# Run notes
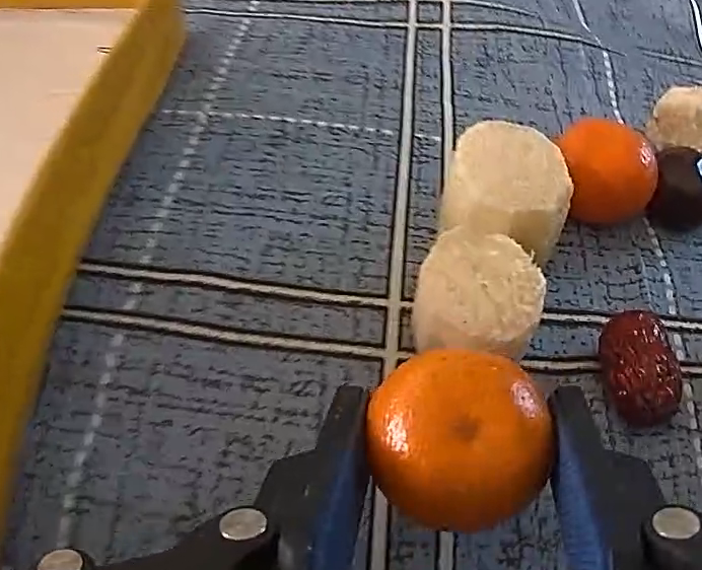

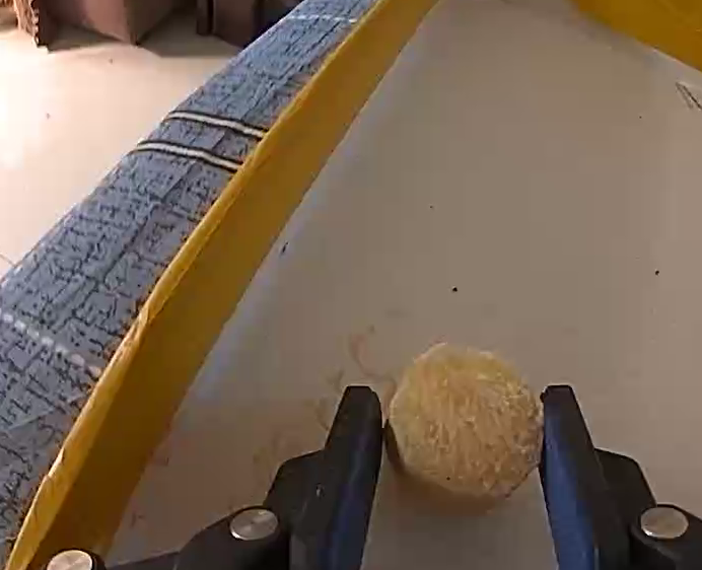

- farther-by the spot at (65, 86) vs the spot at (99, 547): 116.9 cm
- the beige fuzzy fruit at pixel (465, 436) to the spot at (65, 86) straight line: 144.2 cm
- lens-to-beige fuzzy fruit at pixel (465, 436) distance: 10.2 cm
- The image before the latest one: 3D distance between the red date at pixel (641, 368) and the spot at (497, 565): 5.9 cm
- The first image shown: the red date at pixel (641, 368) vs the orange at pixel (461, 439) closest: The orange
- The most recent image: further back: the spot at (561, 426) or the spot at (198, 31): The spot at (198, 31)
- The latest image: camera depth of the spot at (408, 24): 18.7 cm
